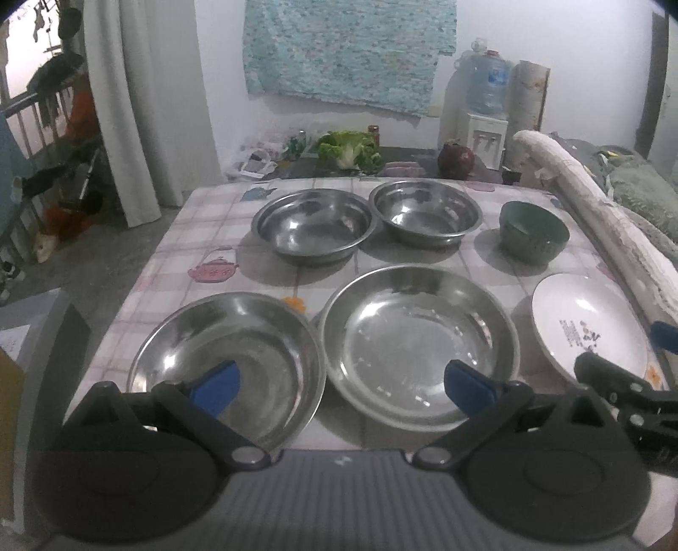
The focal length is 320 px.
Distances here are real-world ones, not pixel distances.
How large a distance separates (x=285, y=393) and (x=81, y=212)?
7.289 feet

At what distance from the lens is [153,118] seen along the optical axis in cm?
121.8

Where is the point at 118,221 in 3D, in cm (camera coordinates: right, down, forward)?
(-135.9, -40.3, 153.7)

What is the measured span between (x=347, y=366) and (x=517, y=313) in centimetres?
21.9

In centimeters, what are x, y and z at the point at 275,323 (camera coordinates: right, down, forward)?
(-6.6, 3.7, 31.0)

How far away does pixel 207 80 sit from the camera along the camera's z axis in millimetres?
1319

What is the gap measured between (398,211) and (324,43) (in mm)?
1812

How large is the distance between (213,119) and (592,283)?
181.9 cm

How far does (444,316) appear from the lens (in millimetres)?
333

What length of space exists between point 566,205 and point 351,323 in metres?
0.588

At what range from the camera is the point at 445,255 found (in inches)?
16.42

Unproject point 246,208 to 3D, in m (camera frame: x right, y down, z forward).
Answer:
(-0.167, -0.138, 0.527)

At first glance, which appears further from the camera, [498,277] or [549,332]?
[498,277]

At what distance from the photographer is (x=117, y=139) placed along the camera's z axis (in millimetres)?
1120

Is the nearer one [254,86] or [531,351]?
[531,351]

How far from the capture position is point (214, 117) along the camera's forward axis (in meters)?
1.477

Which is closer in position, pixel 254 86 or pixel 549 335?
pixel 549 335

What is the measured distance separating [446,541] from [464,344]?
0.970ft

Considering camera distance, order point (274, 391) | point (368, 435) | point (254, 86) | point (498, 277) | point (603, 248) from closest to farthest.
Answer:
point (368, 435) < point (274, 391) < point (498, 277) < point (603, 248) < point (254, 86)

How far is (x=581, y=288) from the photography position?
33.2 centimetres

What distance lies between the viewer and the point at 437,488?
4.8 centimetres

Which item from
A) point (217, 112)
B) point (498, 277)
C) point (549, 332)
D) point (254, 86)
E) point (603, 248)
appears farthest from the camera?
point (254, 86)

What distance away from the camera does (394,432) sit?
247 mm
